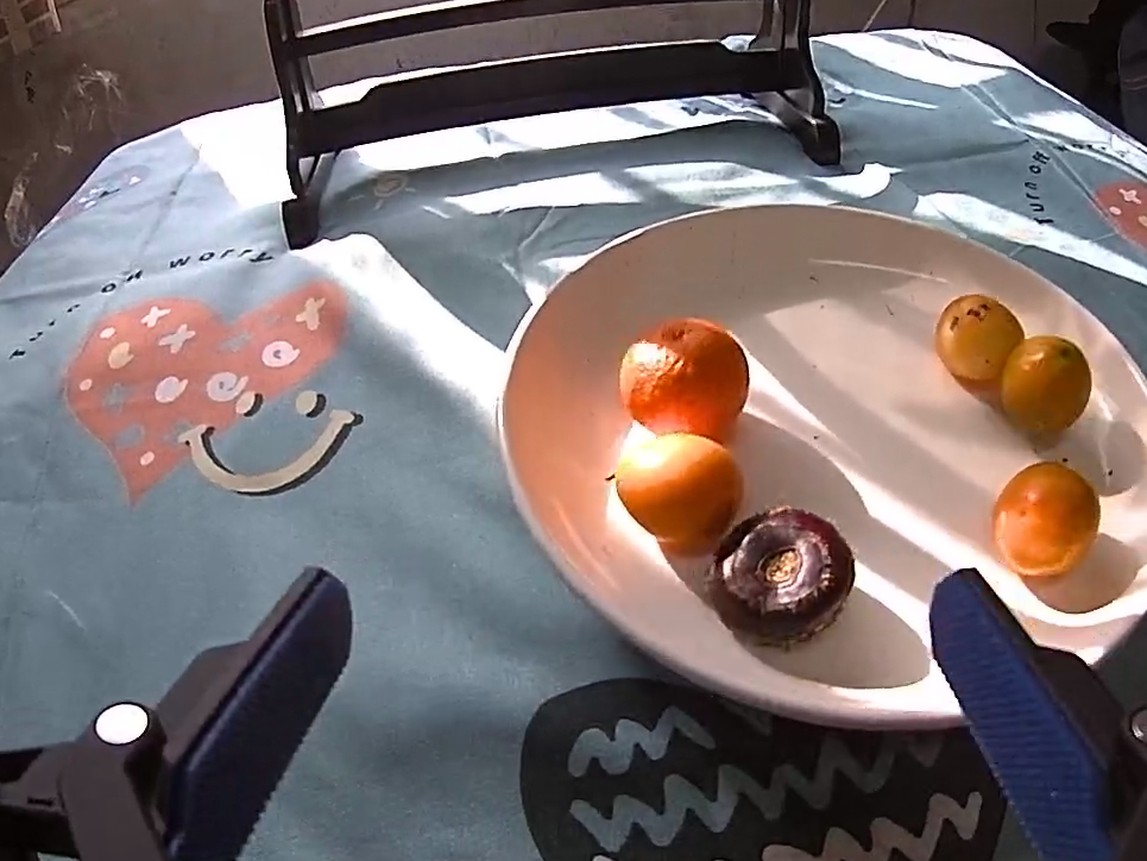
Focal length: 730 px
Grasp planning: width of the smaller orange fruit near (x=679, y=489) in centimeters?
4.0cm
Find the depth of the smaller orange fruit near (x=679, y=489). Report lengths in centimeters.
21.5cm
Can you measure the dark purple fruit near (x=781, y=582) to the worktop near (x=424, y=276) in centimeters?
24.1cm
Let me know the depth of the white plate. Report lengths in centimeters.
25.5cm
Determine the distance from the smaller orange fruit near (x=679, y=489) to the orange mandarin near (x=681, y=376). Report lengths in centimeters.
4.3cm
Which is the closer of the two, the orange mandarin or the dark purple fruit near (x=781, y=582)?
the dark purple fruit
